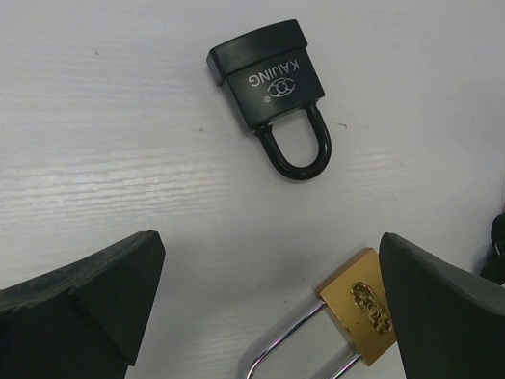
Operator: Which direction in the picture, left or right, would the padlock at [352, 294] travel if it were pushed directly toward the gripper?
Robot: left
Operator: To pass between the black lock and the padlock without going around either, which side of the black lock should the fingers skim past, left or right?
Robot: right
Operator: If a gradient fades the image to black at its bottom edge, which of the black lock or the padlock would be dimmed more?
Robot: the padlock
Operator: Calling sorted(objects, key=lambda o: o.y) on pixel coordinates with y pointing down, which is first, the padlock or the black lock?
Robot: the black lock
